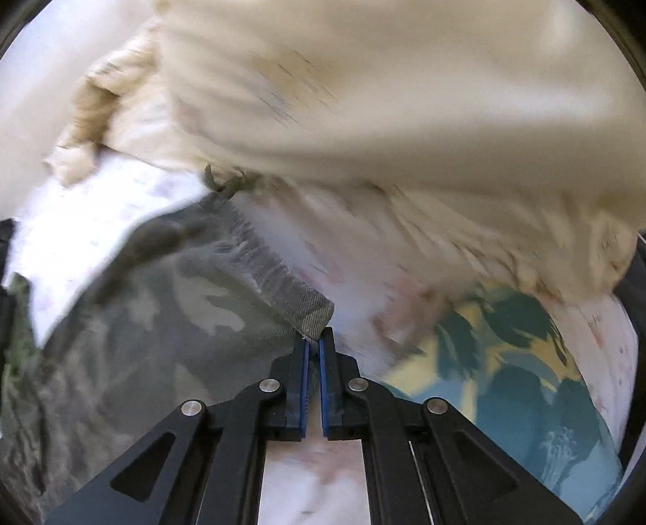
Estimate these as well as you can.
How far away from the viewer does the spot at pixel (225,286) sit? 19.2 cm
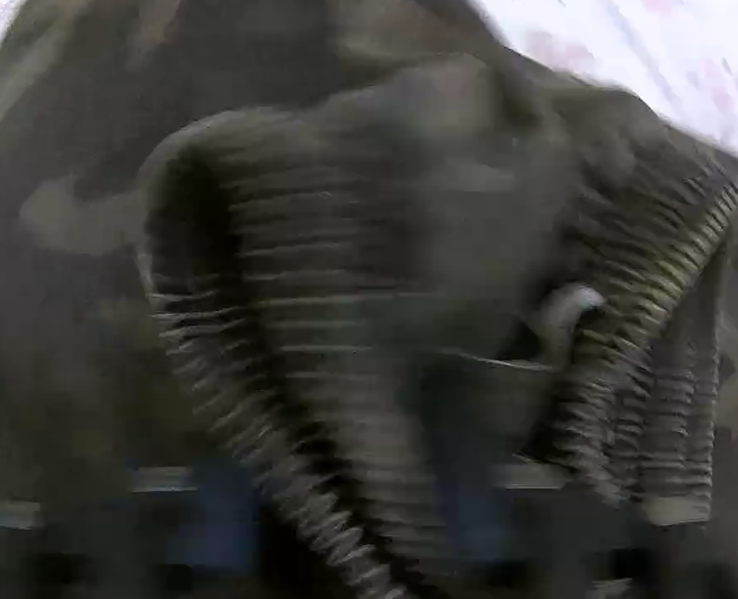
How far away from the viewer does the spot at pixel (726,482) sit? 14.1 cm
